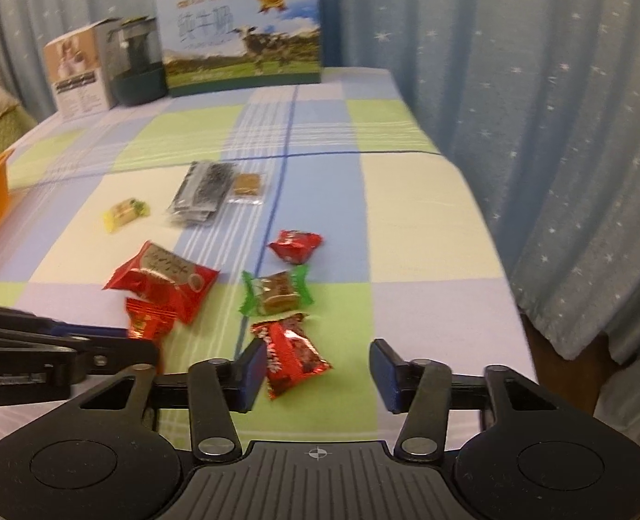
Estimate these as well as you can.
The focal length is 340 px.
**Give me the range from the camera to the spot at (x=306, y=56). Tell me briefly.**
About 502 mm from the camera.

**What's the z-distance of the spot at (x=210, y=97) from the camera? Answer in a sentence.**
The spot at (x=210, y=97) sits about 513 mm away.

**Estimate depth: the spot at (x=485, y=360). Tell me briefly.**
About 178 mm.

